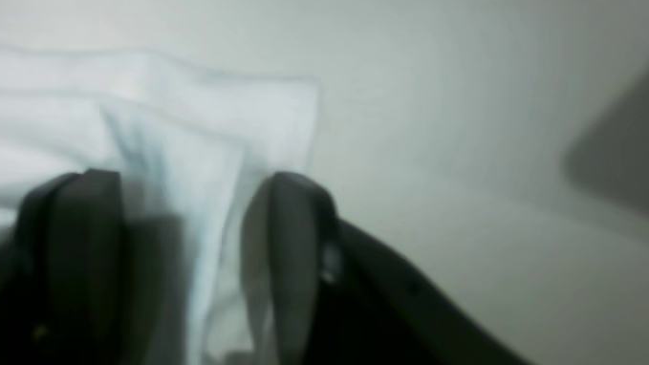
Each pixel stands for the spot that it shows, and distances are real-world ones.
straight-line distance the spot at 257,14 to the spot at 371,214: 2.4 inches
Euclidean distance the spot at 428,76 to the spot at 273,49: 1.8 inches
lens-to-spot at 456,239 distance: 6.5 inches
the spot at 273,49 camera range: 5.2 inches
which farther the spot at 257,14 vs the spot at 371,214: the spot at 371,214
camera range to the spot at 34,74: 4.3 inches
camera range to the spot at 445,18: 6.0 inches
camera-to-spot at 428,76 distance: 6.0 inches
